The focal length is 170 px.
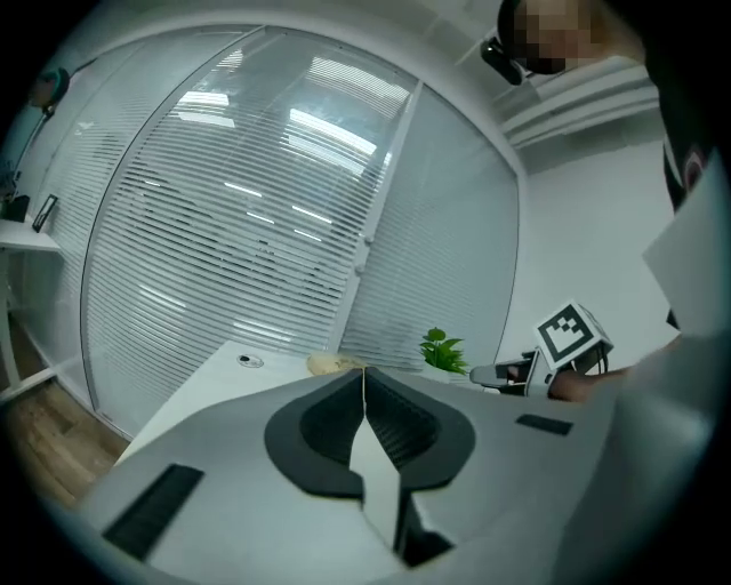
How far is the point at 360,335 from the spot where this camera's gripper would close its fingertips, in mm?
501

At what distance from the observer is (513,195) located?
100.9 centimetres

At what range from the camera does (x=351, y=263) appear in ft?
1.848

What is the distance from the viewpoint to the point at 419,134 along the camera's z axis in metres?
0.659

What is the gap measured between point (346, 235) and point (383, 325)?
1.130 feet

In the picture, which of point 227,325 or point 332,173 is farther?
point 332,173

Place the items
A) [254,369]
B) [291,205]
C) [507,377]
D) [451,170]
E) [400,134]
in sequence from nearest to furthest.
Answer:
[507,377], [254,369], [291,205], [400,134], [451,170]

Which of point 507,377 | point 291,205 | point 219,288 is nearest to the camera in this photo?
point 507,377

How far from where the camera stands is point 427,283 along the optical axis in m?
0.698

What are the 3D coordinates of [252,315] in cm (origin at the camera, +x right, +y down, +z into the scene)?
(-33.6, 7.6, 45.8)

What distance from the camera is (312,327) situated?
528 millimetres

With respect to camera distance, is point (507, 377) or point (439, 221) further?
point (439, 221)

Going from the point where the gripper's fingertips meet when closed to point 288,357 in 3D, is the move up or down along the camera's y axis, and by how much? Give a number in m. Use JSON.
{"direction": "down", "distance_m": 0.147}

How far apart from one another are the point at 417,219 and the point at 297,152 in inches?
20.36

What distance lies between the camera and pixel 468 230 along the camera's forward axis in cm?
78.6

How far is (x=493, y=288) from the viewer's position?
892 mm

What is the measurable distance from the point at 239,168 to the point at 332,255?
1.403ft

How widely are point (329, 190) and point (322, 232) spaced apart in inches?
5.97

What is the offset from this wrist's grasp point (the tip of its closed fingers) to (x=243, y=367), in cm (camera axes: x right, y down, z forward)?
(-28.6, 12.2, 21.6)

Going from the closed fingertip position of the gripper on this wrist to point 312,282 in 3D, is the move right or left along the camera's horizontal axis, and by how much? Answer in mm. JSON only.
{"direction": "left", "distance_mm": 174}

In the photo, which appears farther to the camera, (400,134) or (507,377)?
(400,134)

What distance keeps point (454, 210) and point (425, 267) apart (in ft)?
1.152

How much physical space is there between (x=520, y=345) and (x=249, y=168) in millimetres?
1636

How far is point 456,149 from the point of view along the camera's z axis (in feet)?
2.476

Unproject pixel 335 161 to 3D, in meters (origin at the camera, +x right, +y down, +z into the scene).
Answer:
(-0.108, -0.457, 0.522)

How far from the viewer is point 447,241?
73.0 centimetres

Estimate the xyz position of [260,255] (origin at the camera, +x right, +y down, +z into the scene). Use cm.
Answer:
(-31.0, -10.4, 46.0)
